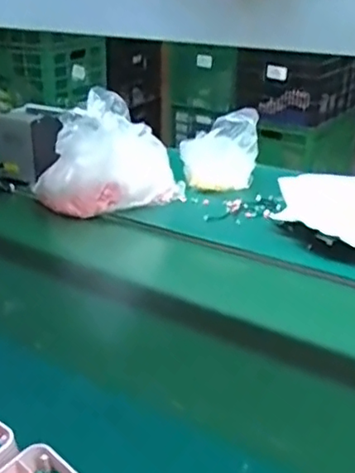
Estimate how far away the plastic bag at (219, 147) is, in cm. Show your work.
Edges: (238, 109), (238, 190)
True span ≈ 17.0 cm
Apparent span = 190 − 109 = 81 px
Focal length ≈ 610 px
Distance = focal length × true span ÷ apparent span = 610 × 17.0 ÷ 81 = 128.0 cm
